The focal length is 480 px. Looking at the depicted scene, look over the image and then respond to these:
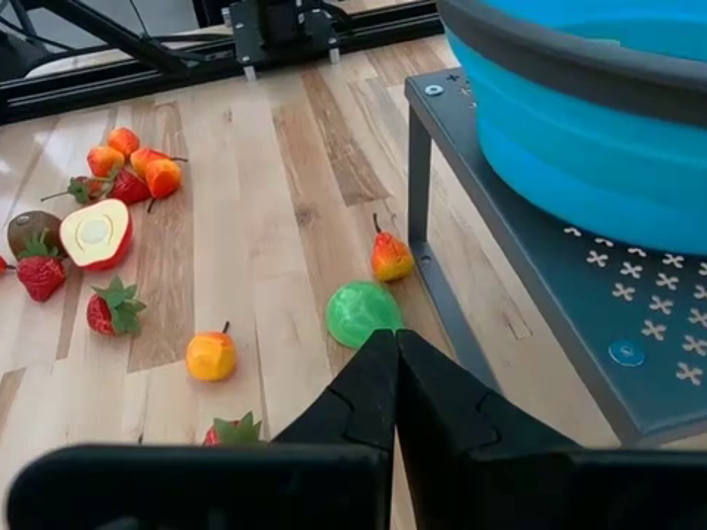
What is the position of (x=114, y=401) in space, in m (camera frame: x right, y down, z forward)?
(-0.154, 0.088, 0.305)

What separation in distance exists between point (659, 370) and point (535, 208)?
7.5 cm

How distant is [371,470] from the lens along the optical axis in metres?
0.035

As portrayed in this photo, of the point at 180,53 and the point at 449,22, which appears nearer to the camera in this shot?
the point at 449,22

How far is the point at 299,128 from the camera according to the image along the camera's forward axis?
0.507 metres

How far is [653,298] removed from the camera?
15.4 cm

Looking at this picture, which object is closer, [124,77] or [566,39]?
[566,39]

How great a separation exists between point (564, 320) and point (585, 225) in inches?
1.37

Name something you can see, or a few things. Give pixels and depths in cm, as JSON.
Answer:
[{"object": "grey perforated metal stand", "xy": [644, 318], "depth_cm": 14.9}]

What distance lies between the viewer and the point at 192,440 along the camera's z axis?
0.282m

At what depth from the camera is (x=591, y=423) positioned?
26.9 centimetres

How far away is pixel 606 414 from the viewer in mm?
138

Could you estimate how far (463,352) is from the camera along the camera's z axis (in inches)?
12.04

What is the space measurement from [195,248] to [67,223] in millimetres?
104

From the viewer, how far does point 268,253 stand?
0.384 meters

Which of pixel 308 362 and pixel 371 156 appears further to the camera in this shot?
pixel 371 156

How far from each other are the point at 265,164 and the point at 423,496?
42.4 cm

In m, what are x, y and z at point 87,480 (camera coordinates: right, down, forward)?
(-0.020, 0.016, 0.035)
